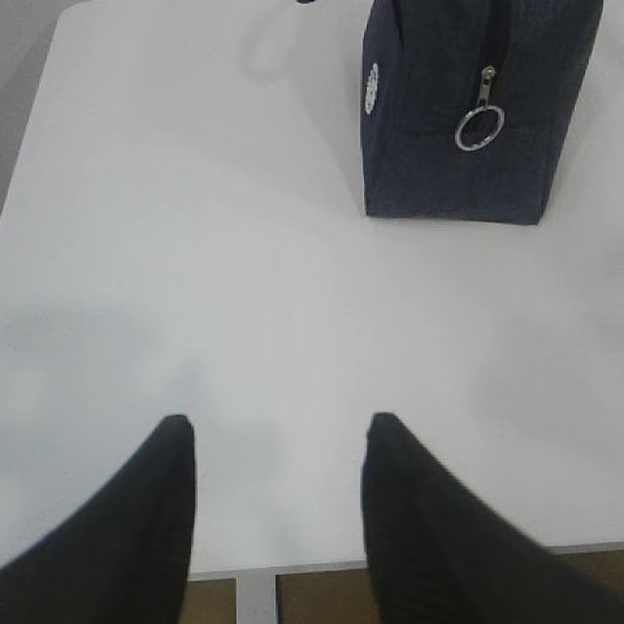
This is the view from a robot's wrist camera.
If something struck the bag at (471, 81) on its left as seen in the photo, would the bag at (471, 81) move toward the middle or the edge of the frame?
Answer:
The edge
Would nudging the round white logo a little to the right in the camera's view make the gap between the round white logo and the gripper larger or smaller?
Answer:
Larger
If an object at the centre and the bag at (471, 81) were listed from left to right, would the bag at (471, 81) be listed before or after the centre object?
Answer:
After
